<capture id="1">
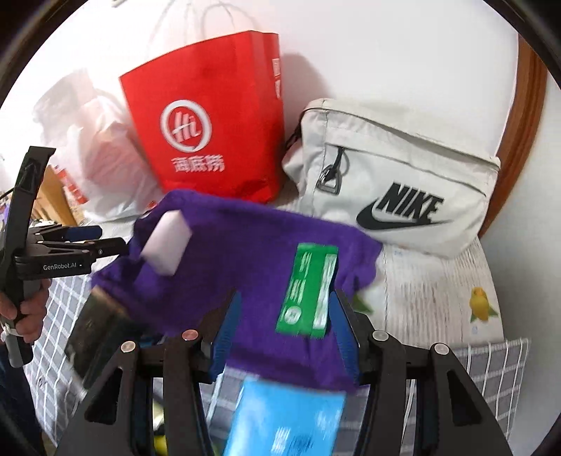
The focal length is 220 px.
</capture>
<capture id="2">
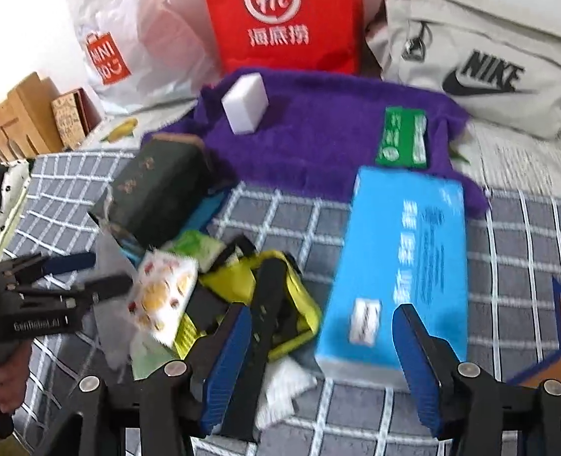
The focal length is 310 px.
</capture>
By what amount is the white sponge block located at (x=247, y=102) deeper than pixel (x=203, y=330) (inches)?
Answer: ~7 in
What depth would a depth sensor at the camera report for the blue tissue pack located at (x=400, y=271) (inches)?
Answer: ~7 in
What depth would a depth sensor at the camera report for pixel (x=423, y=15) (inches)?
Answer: ~12 in
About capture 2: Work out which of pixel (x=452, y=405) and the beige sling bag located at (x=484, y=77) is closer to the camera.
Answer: Pixel (x=452, y=405)
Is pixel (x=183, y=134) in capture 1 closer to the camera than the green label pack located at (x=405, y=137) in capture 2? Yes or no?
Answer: Yes
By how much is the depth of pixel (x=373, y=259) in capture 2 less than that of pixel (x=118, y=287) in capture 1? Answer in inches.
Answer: 2 in
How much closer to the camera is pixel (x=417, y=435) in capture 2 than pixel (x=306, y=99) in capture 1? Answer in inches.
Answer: 6 in
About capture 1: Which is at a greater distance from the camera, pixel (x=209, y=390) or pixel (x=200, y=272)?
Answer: Pixel (x=200, y=272)
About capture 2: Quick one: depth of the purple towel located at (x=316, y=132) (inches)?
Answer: ~14 in
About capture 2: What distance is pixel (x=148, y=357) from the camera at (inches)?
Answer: ~8 in
